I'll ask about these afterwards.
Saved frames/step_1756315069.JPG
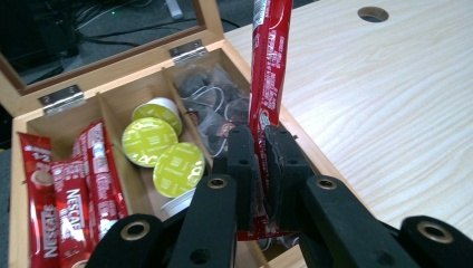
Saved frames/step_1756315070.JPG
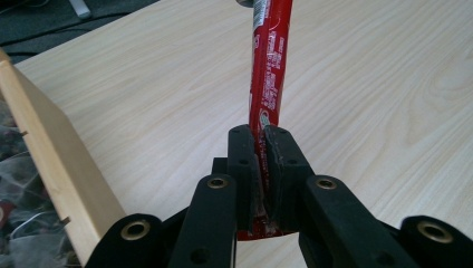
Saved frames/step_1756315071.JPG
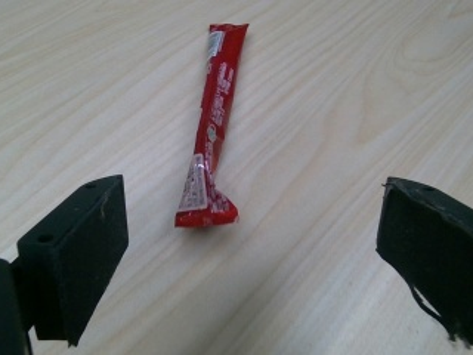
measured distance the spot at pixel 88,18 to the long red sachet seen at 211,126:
13.1 cm.
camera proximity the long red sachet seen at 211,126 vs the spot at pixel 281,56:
The long red sachet seen at 211,126.
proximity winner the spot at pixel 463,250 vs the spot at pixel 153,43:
The spot at pixel 463,250.
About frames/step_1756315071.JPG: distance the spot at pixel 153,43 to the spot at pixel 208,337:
17.8 cm.
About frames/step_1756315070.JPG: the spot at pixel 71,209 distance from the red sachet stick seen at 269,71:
12.2 cm.
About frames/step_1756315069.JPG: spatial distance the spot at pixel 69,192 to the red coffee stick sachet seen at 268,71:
18.4 cm.
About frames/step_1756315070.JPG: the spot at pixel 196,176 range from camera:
21.4 cm.
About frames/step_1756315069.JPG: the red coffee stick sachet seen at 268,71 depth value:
10.9 cm.
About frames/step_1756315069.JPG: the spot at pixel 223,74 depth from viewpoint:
25.8 cm.
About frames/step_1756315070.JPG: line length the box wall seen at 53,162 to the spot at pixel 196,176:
10.6 cm.
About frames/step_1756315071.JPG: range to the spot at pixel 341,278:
15.0 cm.
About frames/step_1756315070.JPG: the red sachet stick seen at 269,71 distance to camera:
10.9 cm.
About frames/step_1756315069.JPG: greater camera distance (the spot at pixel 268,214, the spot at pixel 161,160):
The spot at pixel 161,160.
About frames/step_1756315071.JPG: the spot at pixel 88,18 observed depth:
21.4 cm.
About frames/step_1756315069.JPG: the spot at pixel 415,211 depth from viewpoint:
23.2 cm.
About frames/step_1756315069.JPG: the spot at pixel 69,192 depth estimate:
19.1 cm.
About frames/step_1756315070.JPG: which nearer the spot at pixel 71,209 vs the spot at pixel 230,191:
The spot at pixel 230,191.
